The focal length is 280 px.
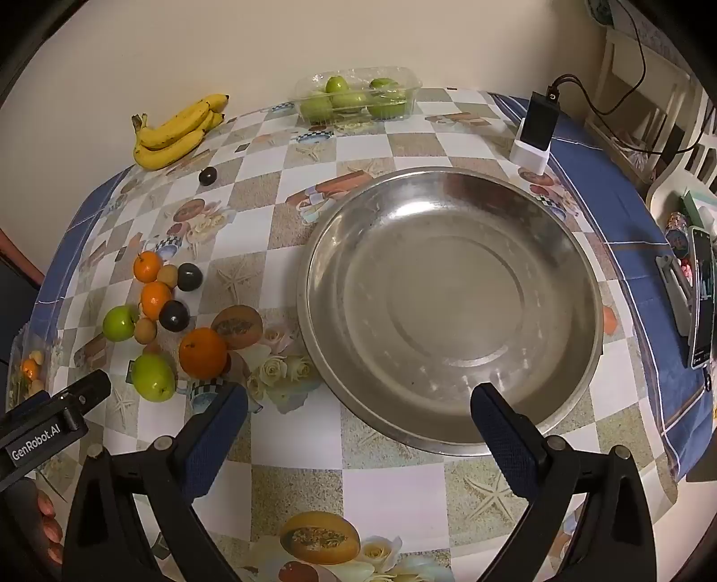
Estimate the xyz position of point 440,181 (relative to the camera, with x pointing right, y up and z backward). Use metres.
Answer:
(0.076, 0.116, -0.226)

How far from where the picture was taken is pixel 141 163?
0.357m

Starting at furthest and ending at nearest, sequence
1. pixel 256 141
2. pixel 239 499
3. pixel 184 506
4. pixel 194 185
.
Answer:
pixel 256 141 → pixel 194 185 → pixel 239 499 → pixel 184 506

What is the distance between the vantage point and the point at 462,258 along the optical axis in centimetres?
21.8

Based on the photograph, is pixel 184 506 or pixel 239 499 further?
pixel 239 499

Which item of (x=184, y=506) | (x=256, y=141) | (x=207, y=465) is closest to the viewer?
(x=184, y=506)

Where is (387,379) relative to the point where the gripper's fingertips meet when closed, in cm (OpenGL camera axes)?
(2.0, -1.2, -5.2)

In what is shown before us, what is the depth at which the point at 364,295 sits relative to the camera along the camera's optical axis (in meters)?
0.209

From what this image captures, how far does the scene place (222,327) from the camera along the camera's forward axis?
0.704ft

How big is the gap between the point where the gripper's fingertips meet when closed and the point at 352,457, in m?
0.070

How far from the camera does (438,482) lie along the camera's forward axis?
0.146m

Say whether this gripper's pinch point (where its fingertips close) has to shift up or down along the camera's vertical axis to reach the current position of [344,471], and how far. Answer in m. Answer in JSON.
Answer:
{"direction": "down", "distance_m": 0.071}

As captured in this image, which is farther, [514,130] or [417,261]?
[514,130]

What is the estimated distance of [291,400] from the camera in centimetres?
18.3

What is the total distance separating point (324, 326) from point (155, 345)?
181mm

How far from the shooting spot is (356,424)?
172 mm

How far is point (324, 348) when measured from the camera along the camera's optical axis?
0.550 feet

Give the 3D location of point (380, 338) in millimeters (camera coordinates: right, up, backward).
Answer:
(17, -22, -195)

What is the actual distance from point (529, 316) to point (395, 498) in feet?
0.548

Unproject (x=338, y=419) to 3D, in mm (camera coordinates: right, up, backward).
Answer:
(-13, -75, -174)

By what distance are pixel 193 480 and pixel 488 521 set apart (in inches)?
6.81

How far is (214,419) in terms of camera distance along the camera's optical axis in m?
0.076

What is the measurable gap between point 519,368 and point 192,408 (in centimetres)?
25.6

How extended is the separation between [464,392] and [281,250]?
19.4 centimetres

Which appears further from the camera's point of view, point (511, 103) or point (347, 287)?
point (511, 103)

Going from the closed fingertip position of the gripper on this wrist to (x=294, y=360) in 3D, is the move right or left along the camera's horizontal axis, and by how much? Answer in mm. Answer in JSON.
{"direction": "left", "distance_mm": 47}

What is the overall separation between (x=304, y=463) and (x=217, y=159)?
1.373ft
